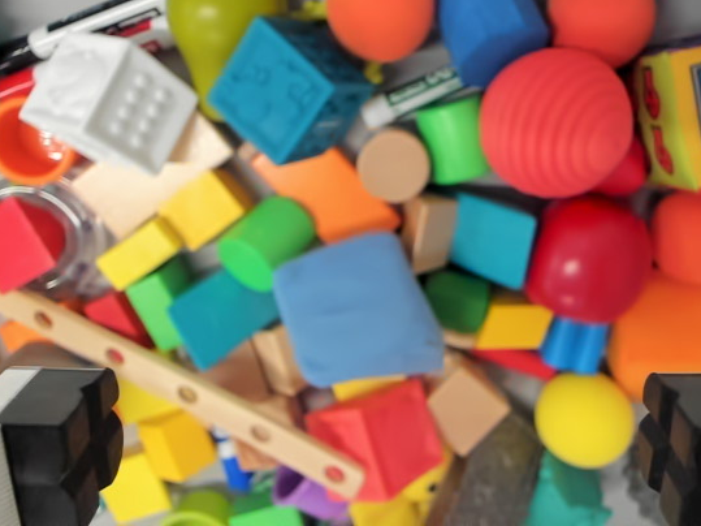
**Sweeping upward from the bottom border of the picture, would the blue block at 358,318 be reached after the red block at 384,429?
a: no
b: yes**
b

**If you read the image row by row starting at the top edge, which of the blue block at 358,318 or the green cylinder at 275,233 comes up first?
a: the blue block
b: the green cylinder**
b

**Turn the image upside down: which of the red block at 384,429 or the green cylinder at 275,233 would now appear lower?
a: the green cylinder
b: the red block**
a

